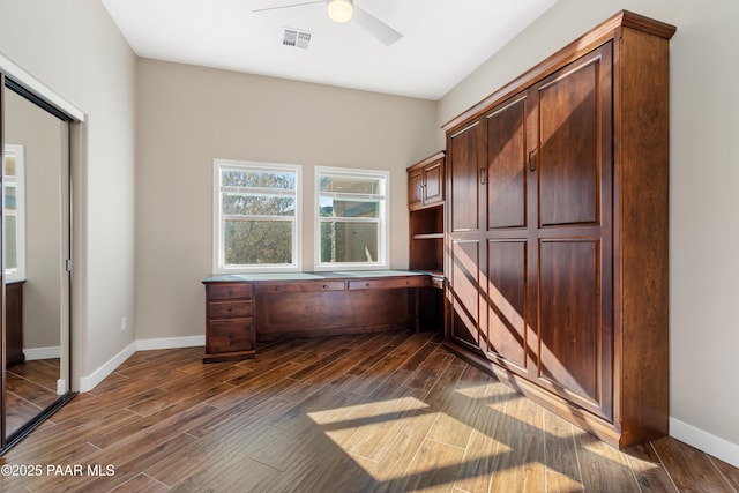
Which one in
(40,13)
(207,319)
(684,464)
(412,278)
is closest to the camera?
(684,464)

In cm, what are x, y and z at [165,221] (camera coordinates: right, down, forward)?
(-231, -29, 397)

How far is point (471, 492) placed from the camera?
65.5 inches

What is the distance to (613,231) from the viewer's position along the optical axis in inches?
80.2

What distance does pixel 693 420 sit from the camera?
2029 mm

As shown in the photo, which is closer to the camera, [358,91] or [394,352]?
[394,352]

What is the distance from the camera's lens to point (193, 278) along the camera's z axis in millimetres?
4059

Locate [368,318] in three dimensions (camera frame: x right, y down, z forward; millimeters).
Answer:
(-8, 951, 4664)

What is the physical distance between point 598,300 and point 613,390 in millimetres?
517

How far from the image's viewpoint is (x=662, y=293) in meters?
2.12

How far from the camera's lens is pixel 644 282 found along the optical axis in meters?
2.07

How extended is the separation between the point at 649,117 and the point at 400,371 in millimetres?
2666

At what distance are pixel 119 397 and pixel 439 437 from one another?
240 cm

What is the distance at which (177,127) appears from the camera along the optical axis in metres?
4.00

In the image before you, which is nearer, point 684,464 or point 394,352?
point 684,464

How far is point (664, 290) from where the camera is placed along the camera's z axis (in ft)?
6.98

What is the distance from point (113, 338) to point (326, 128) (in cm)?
328

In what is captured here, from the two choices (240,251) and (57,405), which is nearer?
(57,405)

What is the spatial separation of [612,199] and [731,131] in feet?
2.12

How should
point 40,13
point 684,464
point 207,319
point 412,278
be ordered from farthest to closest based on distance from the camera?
point 412,278 → point 207,319 → point 40,13 → point 684,464

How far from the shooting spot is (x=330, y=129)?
4594 mm

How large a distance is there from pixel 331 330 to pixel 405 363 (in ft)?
4.25

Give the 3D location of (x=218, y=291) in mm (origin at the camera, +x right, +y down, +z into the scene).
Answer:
(-1514, 452, 3527)
